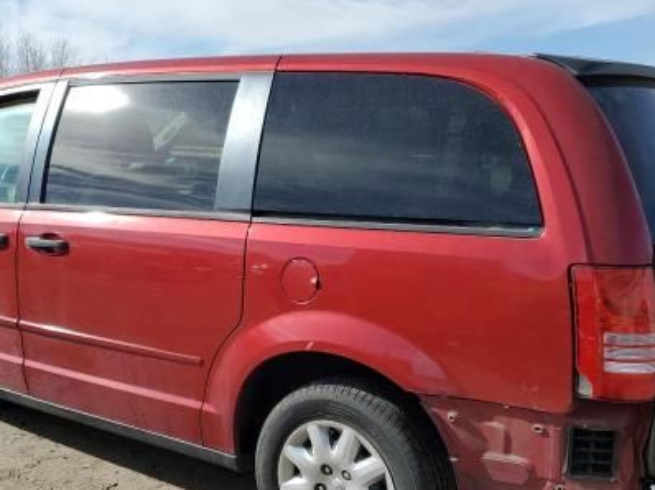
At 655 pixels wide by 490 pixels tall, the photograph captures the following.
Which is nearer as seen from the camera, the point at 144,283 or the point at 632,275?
the point at 632,275

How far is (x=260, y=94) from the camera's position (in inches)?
126

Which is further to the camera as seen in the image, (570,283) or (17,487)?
(17,487)

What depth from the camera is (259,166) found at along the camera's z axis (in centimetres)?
312

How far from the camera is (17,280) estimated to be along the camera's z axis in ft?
12.1

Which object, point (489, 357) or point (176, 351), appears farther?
point (176, 351)

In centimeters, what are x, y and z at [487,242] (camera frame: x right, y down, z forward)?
(49, -1, 259)

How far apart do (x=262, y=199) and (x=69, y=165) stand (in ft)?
3.56

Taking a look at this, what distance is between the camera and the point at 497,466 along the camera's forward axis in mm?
2620

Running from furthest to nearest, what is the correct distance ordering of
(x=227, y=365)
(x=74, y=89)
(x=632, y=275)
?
(x=74, y=89) > (x=227, y=365) > (x=632, y=275)

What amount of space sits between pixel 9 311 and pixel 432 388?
211 cm

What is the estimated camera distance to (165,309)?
3.23 m

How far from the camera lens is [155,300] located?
325 cm

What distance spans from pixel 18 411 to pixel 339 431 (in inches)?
94.6

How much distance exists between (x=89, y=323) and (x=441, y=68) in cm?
177

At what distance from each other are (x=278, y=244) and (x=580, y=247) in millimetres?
1029

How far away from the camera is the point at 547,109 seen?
2.64 meters

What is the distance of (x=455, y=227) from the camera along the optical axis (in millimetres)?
2670

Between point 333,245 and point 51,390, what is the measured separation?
1668 millimetres

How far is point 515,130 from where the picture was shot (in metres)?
2.66

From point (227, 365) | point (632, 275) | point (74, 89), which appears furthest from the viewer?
point (74, 89)

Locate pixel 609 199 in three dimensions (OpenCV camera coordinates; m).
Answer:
(0.83, -0.13, 2.51)

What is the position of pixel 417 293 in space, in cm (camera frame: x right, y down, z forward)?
(28, 16, 266)
